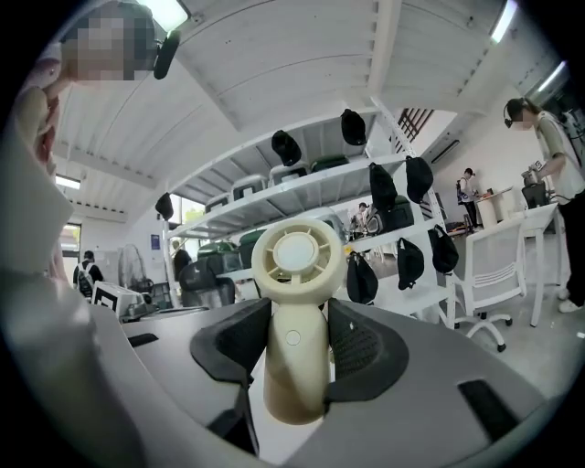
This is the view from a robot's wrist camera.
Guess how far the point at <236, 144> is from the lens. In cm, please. approximately 152.9 centimeters
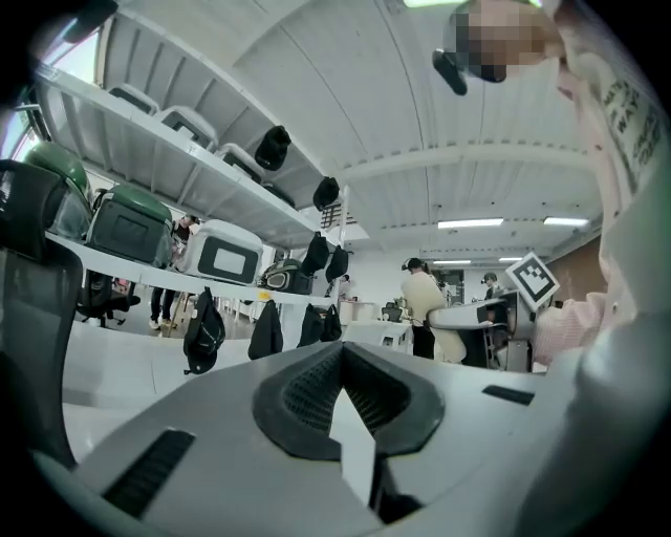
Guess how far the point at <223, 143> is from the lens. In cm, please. approximately 69.8 centimeters
